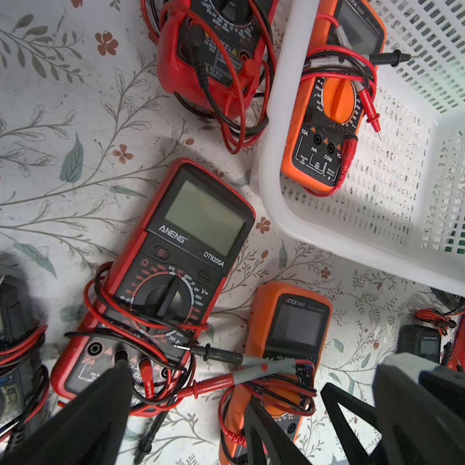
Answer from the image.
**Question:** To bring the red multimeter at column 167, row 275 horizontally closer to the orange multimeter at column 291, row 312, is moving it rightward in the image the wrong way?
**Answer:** No.

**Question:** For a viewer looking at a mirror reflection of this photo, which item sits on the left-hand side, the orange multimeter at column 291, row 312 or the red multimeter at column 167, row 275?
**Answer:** The orange multimeter.

